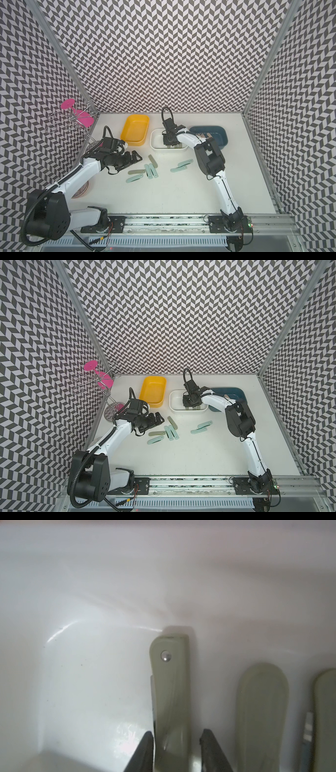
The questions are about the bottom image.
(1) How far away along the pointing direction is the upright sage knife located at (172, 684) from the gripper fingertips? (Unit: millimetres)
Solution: 9
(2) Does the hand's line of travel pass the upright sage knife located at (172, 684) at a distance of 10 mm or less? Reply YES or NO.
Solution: NO.
